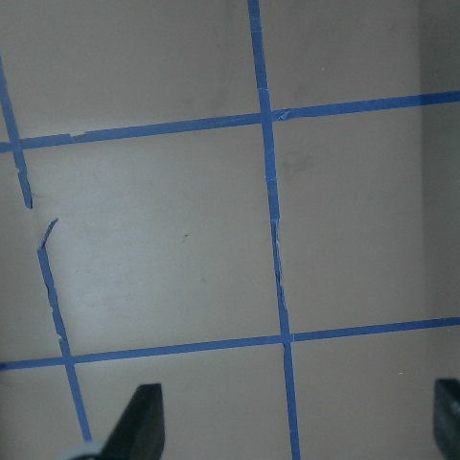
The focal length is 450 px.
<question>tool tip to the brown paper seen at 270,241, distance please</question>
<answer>The fingertips are 311 mm from the brown paper seen at 270,241.</answer>
